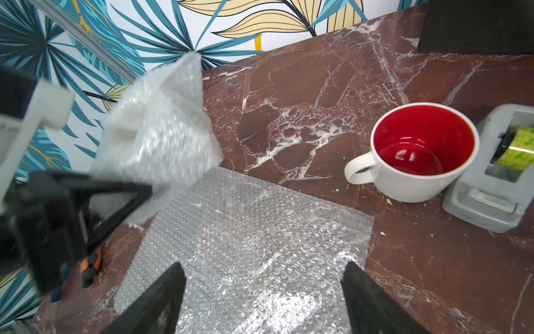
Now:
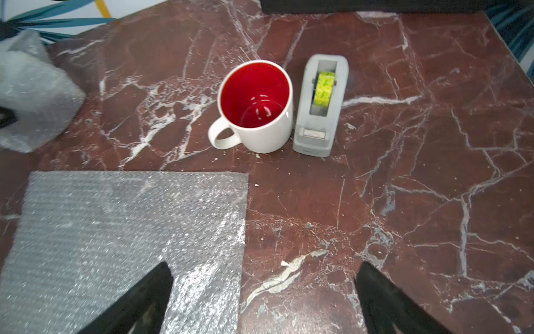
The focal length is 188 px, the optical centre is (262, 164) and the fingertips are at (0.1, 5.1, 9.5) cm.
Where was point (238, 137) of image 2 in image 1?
[373, 176]
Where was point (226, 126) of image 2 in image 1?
[371, 164]
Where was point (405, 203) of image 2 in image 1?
out of view
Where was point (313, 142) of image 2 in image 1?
[488, 210]
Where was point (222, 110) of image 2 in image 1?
[374, 147]
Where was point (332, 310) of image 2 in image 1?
out of view
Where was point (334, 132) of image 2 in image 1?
[527, 207]
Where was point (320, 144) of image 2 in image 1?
[500, 216]
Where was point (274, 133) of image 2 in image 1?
[429, 185]
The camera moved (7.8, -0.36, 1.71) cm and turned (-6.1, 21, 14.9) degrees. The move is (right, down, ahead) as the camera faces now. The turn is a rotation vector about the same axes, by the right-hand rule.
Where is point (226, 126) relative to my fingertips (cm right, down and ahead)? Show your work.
Match in image 1: (371, 164)
Lens distortion: small
Corrected for the turn = (371, 164) rotated by (6.1, -21, -14.9) degrees = (288, 129)
Shift in x = 288 - 226 = 62 px
Pixels from centre = 288 - 262 = 26 px
Depth = (focal length × move right - pixels from centre × move ahead) / shift = (188 × 7.8 - 26 × 1.71) / 62 = (1466.4 - 44.46) / 62 = 1421.94 / 62 = 22.9 cm
Right of the camera ≈ -4.4 cm
Down from the camera ≈ -4.4 cm
From the fingertips = (right, down, depth) - fingertips = (-4.4, -4.4, 22.9) - (0.1, 5.1, 9.5) = (-4.5, -9.5, 13.4) cm
Would the fingertips close on that exact spot? no
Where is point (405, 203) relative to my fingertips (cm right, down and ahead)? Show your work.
Match in image 1: out of view, so can't triangulate
Depth ≈ 23.1 cm
Right of the camera ≈ 17.6 cm
Down from the camera ≈ 4.5 cm
From the fingertips = (right, down, depth) - fingertips = (17.6, 4.5, 23.1) - (0.1, 5.1, 9.5) = (17.5, -0.6, 13.6) cm
Would the fingertips close on that exact spot? no
